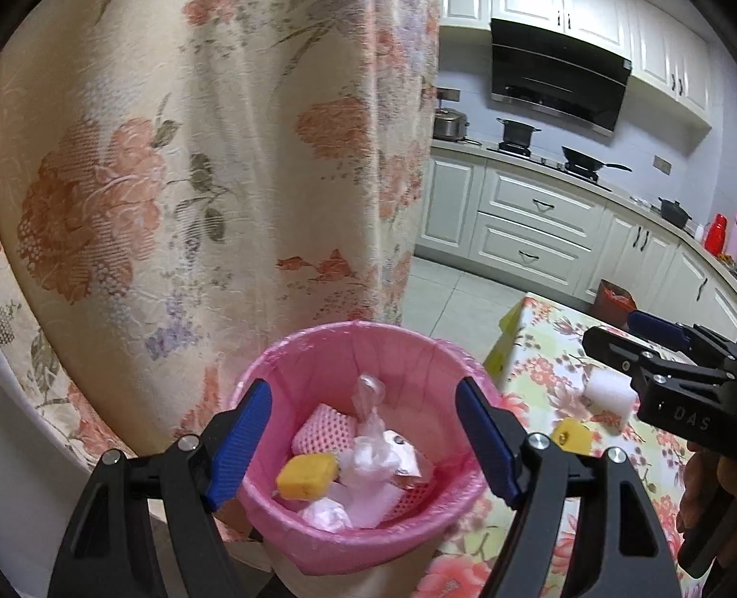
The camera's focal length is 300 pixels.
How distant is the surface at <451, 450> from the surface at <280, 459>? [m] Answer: It's about 0.21 m.
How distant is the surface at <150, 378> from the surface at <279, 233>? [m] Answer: It's about 0.18 m.
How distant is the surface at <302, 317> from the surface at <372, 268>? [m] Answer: It's about 0.10 m.
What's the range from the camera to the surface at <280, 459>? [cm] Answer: It's roughly 33 cm from the lens.
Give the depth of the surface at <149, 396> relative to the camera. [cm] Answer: The depth is 14 cm.
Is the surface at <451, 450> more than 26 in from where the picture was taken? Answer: no
